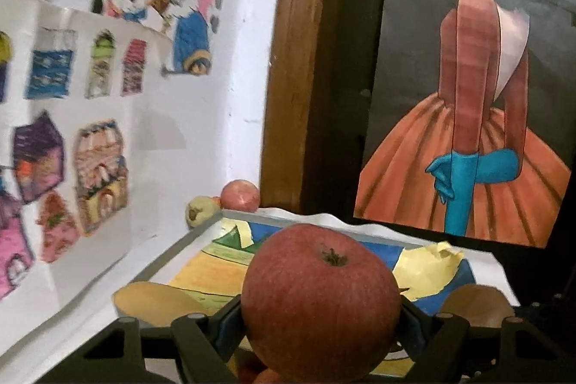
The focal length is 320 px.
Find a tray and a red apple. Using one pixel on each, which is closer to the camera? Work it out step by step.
Tray: pixel (175, 252), depth ≈ 35.0 cm
Red apple: pixel (320, 303), depth ≈ 10.6 cm
Comparison: 10.6 < 35.0
Closer to the camera: red apple
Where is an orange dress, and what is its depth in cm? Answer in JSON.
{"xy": [501, 207], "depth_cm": 74.7}
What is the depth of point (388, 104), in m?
0.694
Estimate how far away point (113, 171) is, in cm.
27.6
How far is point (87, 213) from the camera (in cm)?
24.3
